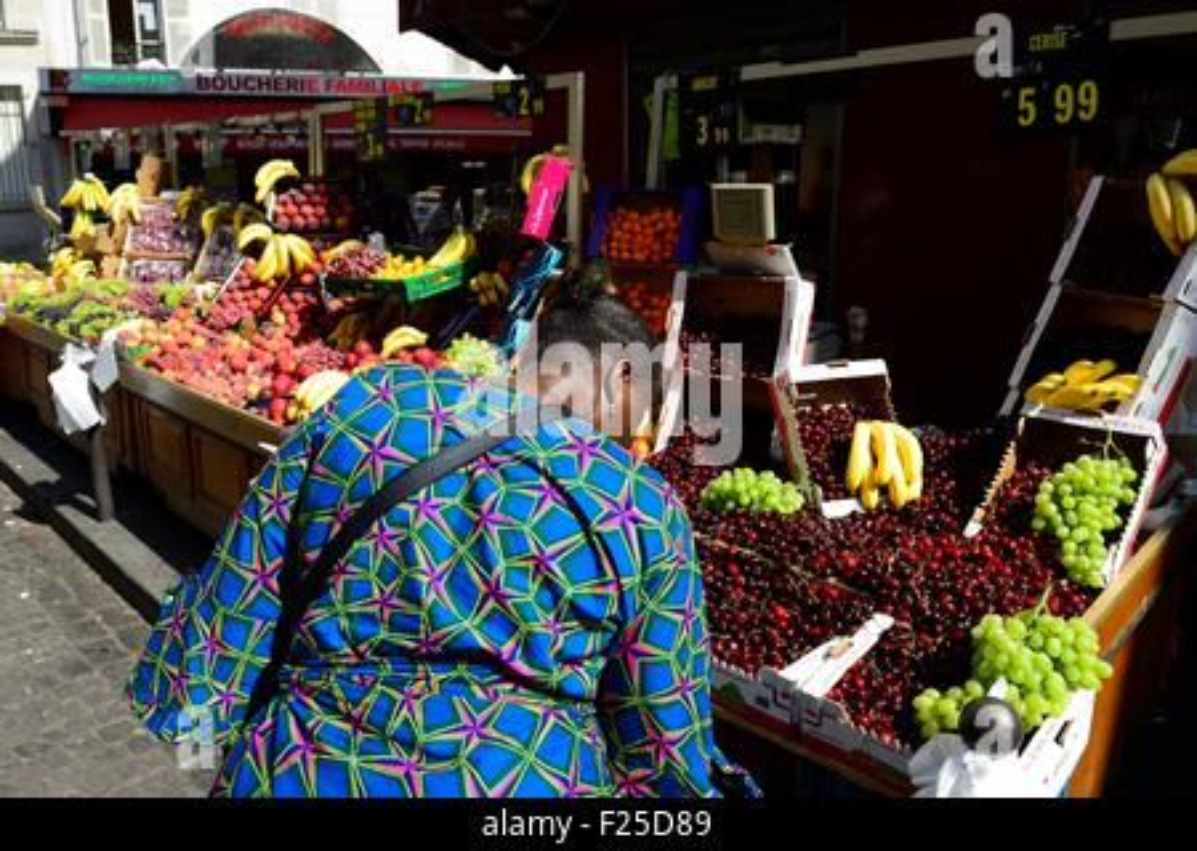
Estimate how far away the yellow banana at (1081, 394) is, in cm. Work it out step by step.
Edge pixels: (1046, 403), (1112, 396)
True size ≈ 21.5 cm
Size in pixels = sqrt((1112 - 1046)^2 + (403 - 396)^2) = 66 px
Focal length ≈ 1040 px
Depth = focal length * true size / size in pixels = 1040 * 21.5 / 66 = 338.8 cm
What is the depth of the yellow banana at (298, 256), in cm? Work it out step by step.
Edge pixels: (291, 234), (301, 273)
True size ≈ 27.3 cm
Size in pixels = sqrt((301 - 291)^2 + (273 - 234)^2) = 40 px
Depth = focal length * true size / size in pixels = 1040 * 27.3 / 40 = 709.8 cm
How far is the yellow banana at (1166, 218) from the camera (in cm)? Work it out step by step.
Edge pixels: (1156, 172), (1171, 253)
True size ≈ 27.4 cm
Size in pixels = sqrt((1171 - 1156)^2 + (253 - 172)^2) = 82 px
Depth = focal length * true size / size in pixels = 1040 * 27.4 / 82 = 347.5 cm
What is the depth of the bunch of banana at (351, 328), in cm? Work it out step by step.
Edge pixels: (331, 331), (368, 331)
True size ≈ 22.6 cm
Size in pixels = 368 - 331 = 37 px
Depth = focal length * true size / size in pixels = 1040 * 22.6 / 37 = 635.2 cm
